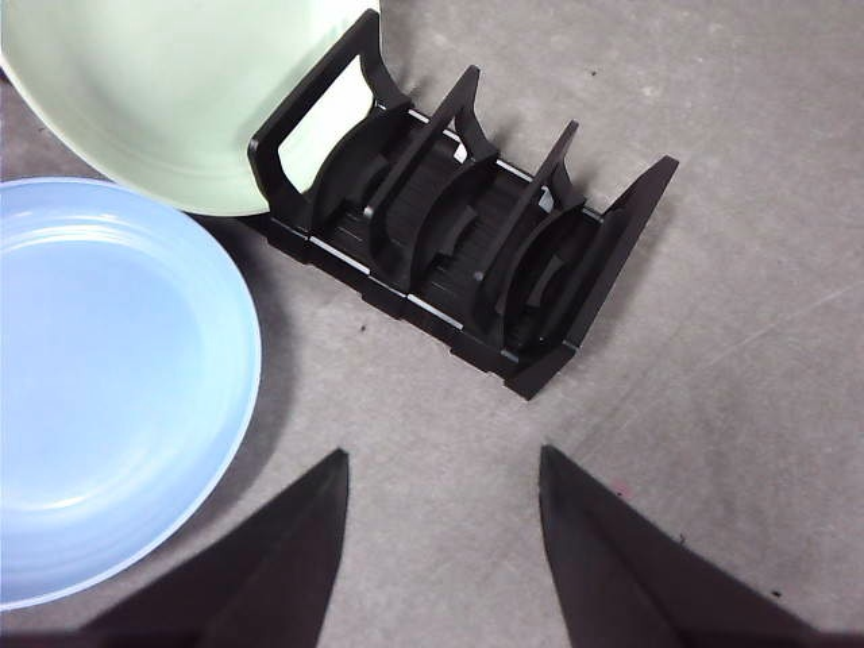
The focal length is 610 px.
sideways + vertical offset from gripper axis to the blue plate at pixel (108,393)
Left 16 cm, then down 7 cm
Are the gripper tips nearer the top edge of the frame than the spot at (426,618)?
Yes
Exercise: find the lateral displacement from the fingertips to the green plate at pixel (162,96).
Left 13 cm
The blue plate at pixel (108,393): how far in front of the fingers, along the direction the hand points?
16 cm
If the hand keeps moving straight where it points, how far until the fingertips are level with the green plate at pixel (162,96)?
21 cm
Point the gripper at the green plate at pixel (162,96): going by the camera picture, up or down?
Up
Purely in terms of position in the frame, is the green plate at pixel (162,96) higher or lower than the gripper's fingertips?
Higher
